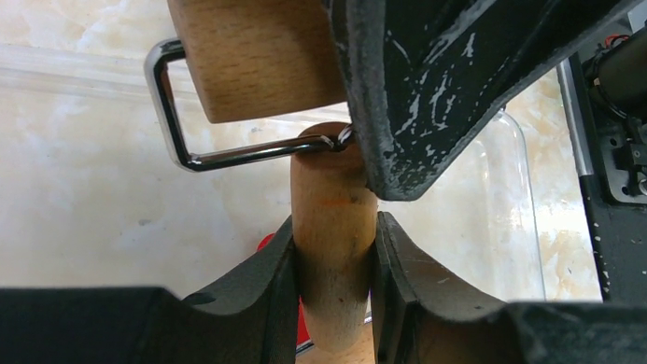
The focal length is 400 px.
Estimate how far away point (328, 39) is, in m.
0.067
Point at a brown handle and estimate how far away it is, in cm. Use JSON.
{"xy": [333, 203], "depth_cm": 10.4}
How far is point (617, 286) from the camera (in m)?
0.287
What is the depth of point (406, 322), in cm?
7.5
